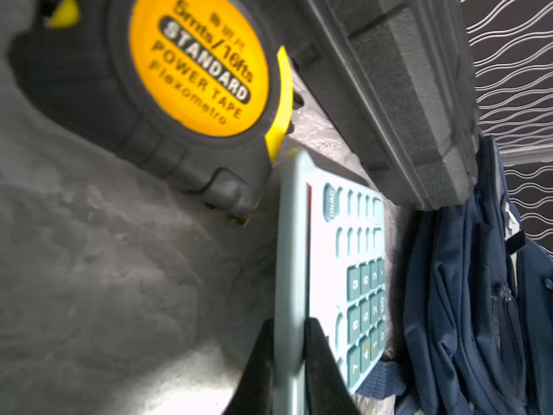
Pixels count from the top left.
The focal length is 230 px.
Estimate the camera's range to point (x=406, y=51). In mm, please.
It's about 109 millimeters away.
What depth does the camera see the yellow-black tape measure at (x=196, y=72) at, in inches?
The yellow-black tape measure at (x=196, y=72) sits about 2.6 inches away.
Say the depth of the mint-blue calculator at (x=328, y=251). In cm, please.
Its depth is about 10.6 centimeters.
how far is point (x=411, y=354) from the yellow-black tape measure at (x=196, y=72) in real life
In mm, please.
264 millimeters
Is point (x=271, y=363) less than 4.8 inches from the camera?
Yes.
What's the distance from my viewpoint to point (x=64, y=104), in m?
That's 0.058 meters.
